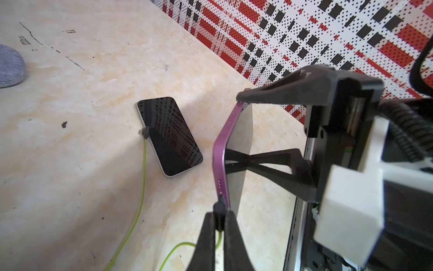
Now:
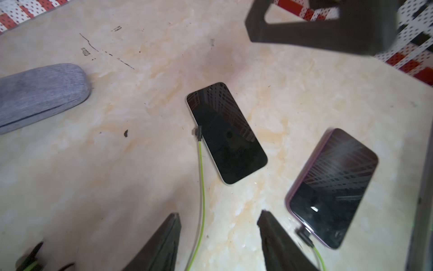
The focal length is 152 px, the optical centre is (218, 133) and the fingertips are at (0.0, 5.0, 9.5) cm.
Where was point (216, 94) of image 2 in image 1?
[164, 106]
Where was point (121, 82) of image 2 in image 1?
[66, 78]
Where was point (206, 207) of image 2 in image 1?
[145, 195]
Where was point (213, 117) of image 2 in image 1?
[158, 122]
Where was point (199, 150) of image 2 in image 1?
[144, 147]
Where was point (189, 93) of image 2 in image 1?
[140, 100]
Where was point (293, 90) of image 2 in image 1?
[226, 114]
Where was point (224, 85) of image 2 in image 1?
[173, 100]
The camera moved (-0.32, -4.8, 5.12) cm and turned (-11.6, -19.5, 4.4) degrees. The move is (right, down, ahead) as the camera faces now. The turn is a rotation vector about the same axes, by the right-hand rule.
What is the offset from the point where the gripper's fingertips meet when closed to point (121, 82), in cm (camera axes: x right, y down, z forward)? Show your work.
In image 1: (66, 78)
Lens distortion: small
Corrected for the turn = (66, 78) rotated by (11.6, 19.5, -4.4) degrees = (135, 67)
Disparity in y = 67 - 82 = -15 px
Pixels from centre = 67 - 133 = -66 px
Depth = (focal length × move down - pixels from centre × move ahead) / disparity = (152 × (-4.8) - (-66) × 5.12) / (-15) = (-729.6 - (-337.92)) / (-15) = -391.68 / (-15) = 26.1 cm
Right of the camera ≈ -16.8 cm
Down from the camera ≈ -8.3 cm
Offset = (right, down, depth) - fingertips = (-16.8, -8.3, 26.1) - (0.0, 5.0, 9.5) = (-16.8, -13.3, 16.6) cm
Between the fingers? no
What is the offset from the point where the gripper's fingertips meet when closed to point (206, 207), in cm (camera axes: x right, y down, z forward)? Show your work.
In image 1: (145, 195)
Lens distortion: small
Corrected for the turn = (145, 195) rotated by (11.6, 19.5, -4.4) degrees = (207, 160)
Disparity in y = 160 - 207 = -47 px
Pixels from centre = 160 - 133 = 27 px
Depth = (focal length × move down - pixels from centre × move ahead) / disparity = (152 × (-4.8) - 27 × 5.12) / (-47) = (-729.6 - 138.24) / (-47) = -867.84 / (-47) = 18.5 cm
Right of the camera ≈ -1.5 cm
Down from the camera ≈ 8.3 cm
Offset = (right, down, depth) - fingertips = (-1.5, 8.3, 18.5) - (0.0, 5.0, 9.5) = (-1.5, 3.3, 9.0) cm
Between the fingers? no
